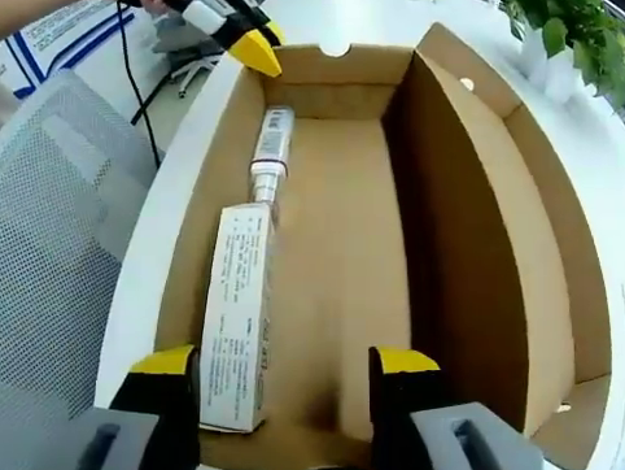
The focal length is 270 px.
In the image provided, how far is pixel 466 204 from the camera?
145 millimetres

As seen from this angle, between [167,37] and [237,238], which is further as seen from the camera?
[167,37]

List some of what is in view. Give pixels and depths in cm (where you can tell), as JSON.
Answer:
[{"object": "small bottle", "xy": [272, 144], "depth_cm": 22.0}, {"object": "flat carton", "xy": [236, 313], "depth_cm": 11.9}, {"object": "mesh chair", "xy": [23, 313]}]

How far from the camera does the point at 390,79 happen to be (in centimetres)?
22.7

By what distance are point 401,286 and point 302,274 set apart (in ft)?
0.235

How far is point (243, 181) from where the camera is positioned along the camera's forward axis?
195 mm

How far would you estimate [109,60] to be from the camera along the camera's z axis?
1140 millimetres

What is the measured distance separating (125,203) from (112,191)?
2.0cm

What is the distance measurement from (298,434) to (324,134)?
0.258 meters

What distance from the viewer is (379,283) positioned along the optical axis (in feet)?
0.617

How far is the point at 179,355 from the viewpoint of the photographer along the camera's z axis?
0.091m

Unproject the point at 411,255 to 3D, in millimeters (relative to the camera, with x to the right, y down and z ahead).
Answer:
(75, 15, 197)

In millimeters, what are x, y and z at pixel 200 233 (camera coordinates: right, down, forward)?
(-58, -1, 133)

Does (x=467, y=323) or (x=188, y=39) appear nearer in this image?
(x=467, y=323)

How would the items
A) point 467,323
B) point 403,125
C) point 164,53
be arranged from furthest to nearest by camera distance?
1. point 164,53
2. point 403,125
3. point 467,323

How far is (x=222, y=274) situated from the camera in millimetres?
129

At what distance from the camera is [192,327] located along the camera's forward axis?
0.121 m

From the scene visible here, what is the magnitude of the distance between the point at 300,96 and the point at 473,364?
265mm
